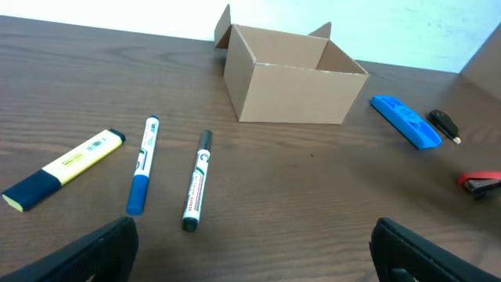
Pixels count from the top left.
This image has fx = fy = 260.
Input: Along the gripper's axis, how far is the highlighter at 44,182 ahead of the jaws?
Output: 11.7 cm
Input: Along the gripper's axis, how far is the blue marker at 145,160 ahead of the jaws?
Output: 16.7 cm
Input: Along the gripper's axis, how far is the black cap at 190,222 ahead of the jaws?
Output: 10.9 cm
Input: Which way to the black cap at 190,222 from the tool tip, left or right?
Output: left
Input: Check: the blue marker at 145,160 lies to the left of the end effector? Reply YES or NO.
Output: YES
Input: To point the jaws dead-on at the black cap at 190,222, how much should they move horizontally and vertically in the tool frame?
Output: left 5.7 cm / down 10.0 cm
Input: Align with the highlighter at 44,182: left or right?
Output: left
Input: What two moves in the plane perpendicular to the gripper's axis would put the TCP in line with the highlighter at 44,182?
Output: left 18.9 cm / down 6.2 cm
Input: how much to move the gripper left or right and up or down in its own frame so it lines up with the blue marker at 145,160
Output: left 11.6 cm / down 6.7 cm
